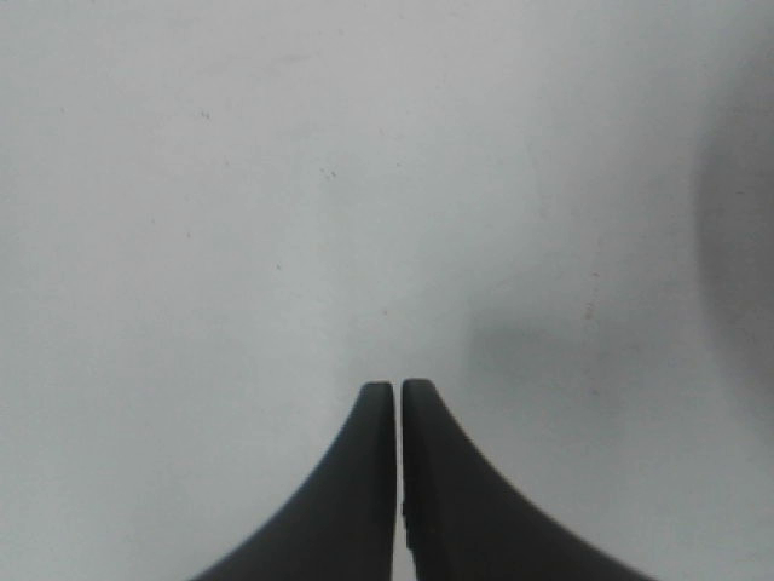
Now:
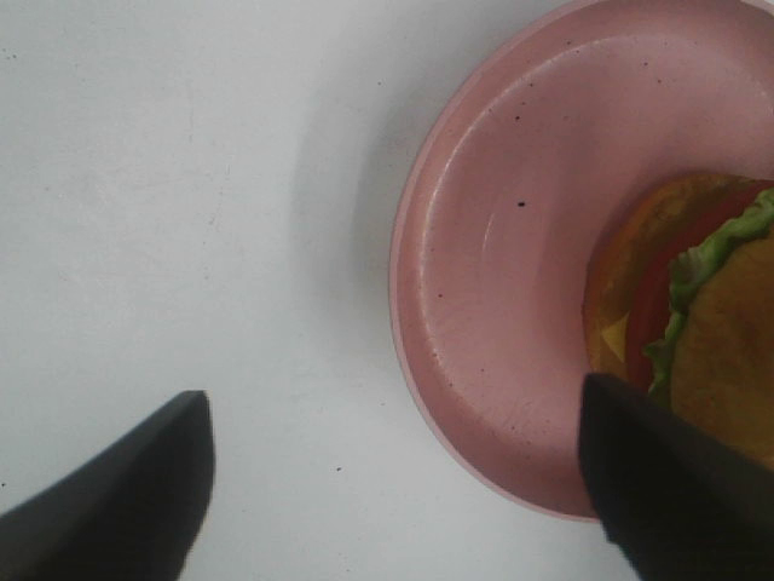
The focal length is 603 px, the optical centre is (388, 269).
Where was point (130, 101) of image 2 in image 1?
[464, 175]
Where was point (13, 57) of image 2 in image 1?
[334, 159]
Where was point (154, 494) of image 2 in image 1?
on the gripper
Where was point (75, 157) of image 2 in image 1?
[412, 257]
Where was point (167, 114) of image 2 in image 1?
[509, 180]
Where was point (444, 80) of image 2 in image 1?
out of view
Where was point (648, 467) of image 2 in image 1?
on the gripper
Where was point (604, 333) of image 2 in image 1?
out of view
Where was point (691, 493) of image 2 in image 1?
on the gripper
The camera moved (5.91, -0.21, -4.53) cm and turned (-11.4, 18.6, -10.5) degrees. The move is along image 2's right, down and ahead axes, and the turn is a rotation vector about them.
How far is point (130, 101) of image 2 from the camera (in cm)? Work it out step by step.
Match in image 1: (464, 175)
Lens distortion: small
With the camera's turn undone = (464, 175) rotated by (11.4, -18.6, 10.5) degrees = (294, 43)
Shift in x = 294 − 130 = 164 px
Pixels from centre = 294 − 388 = -94 px
Depth = (focal length × move right − pixels from centre × move ahead) / shift = (603 × 5.91 − (-94) × (-4.53)) / 164 = (3563.73 − 425.82) / 164 = 3137.91 / 164 = 19.1 cm
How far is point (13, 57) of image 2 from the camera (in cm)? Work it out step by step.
Match in image 1: (334, 159)
Lens distortion: small
With the camera's turn undone = (334, 159) rotated by (11.4, -18.6, 10.5) degrees = (150, -16)
Shift in x = 150 − 13 = 137 px
Pixels from centre = 150 − 388 = -238 px
Depth = (focal length × move right − pixels from centre × move ahead) / shift = (603 × 5.91 − (-238) × (-4.53)) / 137 = (3563.73 − 1078.14) / 137 = 2485.59 / 137 = 18.1 cm
